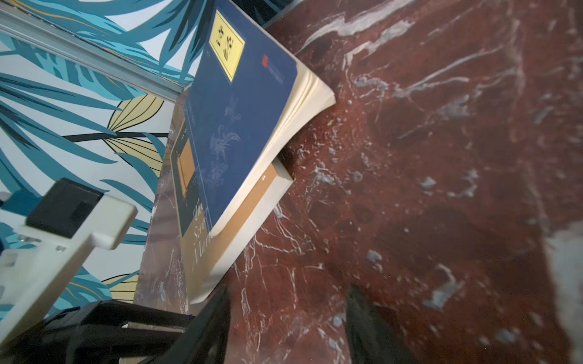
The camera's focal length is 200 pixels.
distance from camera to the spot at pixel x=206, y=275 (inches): 7
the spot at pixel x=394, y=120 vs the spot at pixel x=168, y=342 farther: spot at pixel x=168, y=342
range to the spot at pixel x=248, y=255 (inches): 6
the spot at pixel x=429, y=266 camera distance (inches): 3
